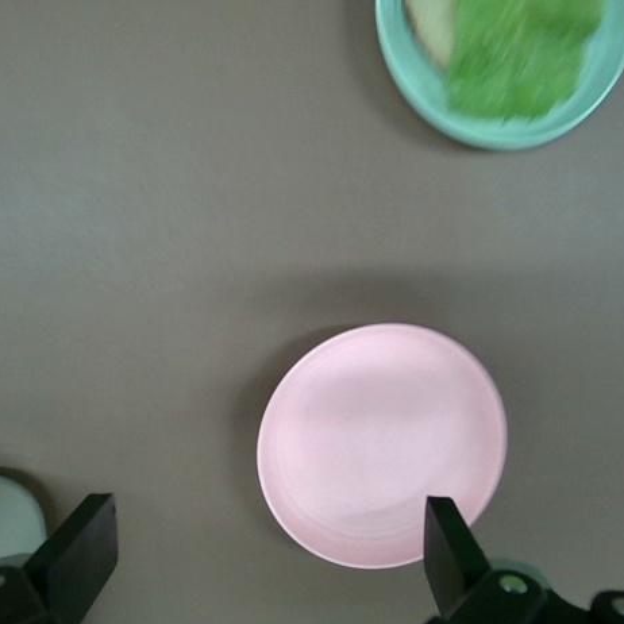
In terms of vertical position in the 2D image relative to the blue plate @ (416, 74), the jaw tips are further down.
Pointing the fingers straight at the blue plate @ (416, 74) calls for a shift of 0.094m right and 0.230m up.
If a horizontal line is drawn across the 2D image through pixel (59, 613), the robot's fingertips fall above it.
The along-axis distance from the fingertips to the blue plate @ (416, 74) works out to 0.240m.
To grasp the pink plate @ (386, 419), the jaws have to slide right.
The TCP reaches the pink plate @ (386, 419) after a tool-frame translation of 0.078m right, 0.033m down and 0.260m forward.
